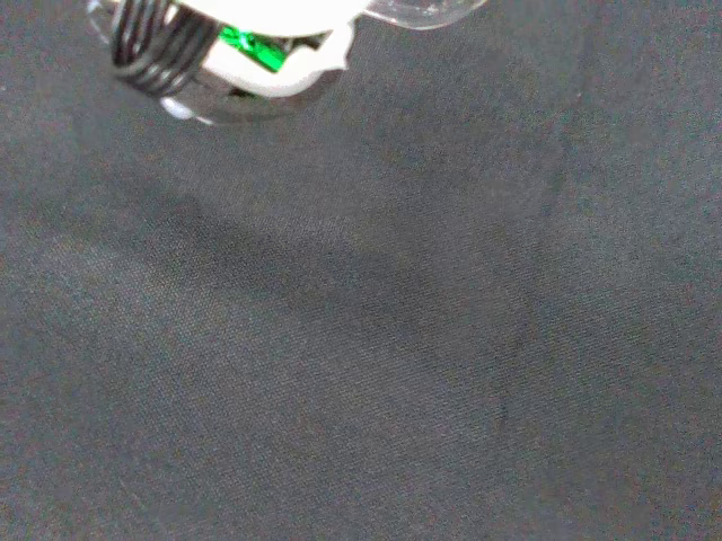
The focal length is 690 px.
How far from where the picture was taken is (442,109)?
0.196 meters

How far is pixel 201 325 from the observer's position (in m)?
0.167

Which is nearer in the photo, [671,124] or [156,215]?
[156,215]

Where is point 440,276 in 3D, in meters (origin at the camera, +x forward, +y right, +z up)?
(0.180, 0.020, -0.001)

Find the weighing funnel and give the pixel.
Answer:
(423, 9)

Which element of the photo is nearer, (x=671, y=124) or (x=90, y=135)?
(x=90, y=135)

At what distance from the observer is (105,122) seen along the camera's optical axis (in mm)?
181

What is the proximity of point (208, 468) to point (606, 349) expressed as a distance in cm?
10.3

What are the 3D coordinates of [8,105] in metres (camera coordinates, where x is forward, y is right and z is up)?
(0.179, -0.091, 0.043)

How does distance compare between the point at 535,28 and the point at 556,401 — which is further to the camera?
the point at 535,28

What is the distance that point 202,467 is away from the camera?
15.7cm

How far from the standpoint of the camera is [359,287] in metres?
0.176

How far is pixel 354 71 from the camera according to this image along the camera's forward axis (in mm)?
196

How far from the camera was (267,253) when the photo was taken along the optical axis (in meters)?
0.175

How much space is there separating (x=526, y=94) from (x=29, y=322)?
146mm

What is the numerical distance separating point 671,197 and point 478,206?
5.7cm

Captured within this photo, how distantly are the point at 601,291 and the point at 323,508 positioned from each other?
9.2 cm

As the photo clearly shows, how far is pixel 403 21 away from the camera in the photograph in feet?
0.662
